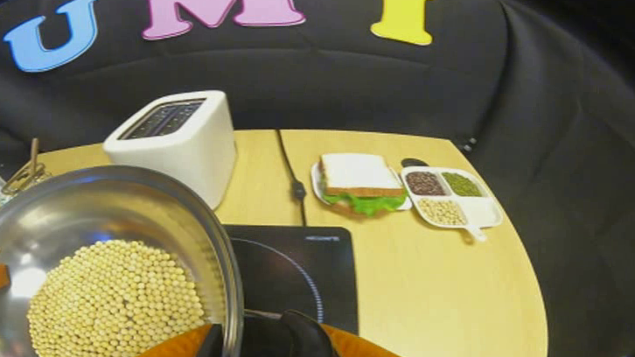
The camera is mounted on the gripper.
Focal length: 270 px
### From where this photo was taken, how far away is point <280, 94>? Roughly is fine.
about 0.58 m

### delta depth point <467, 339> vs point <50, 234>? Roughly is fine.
about 0.06 m

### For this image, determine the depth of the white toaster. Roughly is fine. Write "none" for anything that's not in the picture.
about 0.24 m

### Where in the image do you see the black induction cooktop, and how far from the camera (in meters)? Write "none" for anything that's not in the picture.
<313, 262>, 0.25 m

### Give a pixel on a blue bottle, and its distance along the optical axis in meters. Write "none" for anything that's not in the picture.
none

